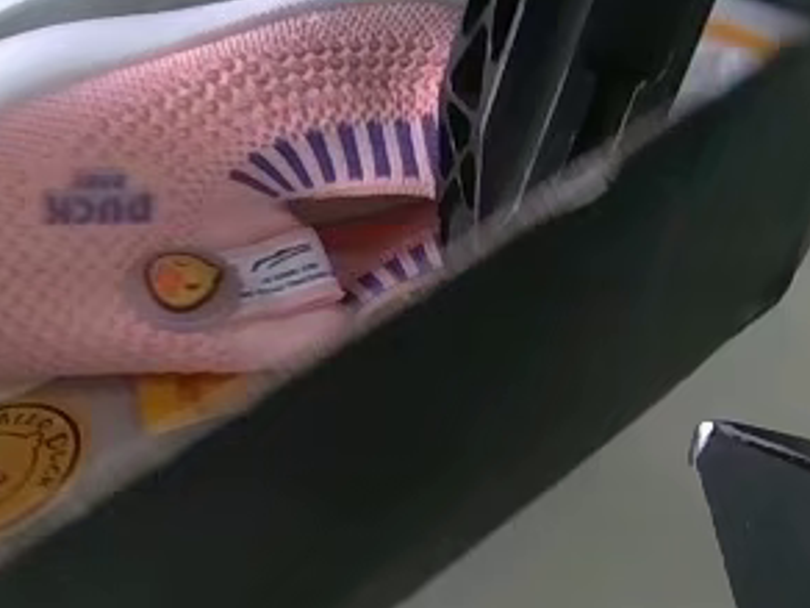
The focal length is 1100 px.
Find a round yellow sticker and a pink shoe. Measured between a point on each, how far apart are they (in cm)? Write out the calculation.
Round yellow sticker: at (29, 445), depth ≈ 22.5 cm
Pink shoe: at (176, 192), depth ≈ 22.1 cm
Offset across the image ≈ 5.9 cm
Depth offset = 22.5 - 22.1 = 0.4 cm
Distance = sqrt(offset across the image^2 + depth offset^2) = sqrt(5.9^2 + 0.4^2) = 5.9 cm
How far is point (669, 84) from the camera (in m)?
0.174
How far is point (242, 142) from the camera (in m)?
0.223
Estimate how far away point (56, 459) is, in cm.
22.3
